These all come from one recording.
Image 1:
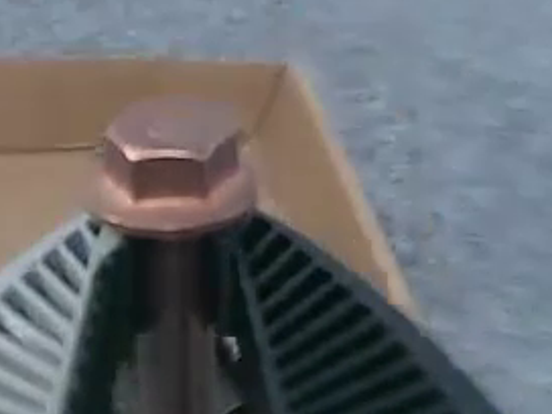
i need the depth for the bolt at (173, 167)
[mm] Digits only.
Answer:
107
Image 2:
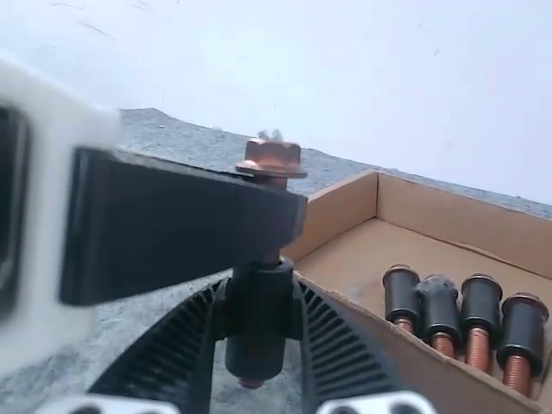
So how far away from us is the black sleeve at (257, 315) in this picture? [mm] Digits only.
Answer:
113
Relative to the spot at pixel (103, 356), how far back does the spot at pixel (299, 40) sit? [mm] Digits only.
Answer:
267
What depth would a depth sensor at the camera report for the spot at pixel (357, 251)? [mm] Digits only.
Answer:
264
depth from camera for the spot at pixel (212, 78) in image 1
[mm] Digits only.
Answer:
300
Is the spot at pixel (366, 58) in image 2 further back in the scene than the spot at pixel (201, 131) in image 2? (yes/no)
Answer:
No
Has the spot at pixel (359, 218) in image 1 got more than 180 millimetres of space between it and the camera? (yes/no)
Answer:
Yes
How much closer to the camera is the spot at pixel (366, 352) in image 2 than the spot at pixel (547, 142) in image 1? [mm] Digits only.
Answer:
280
